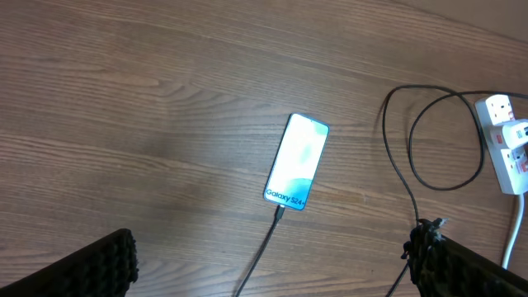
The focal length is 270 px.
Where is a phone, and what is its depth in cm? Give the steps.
Position in the image: (286, 192)
Opposite edges: (282, 205), (311, 119)
Size in pixels = √((311 − 282)² + (205 − 119)²) = 91 px
Physical size ≈ 15.7 cm
Distance = focal length × physical size ÷ size in pixels = 270 × 15.7 ÷ 91 = 46.6 cm
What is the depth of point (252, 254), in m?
0.450
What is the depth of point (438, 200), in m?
0.528
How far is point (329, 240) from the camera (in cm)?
47.9
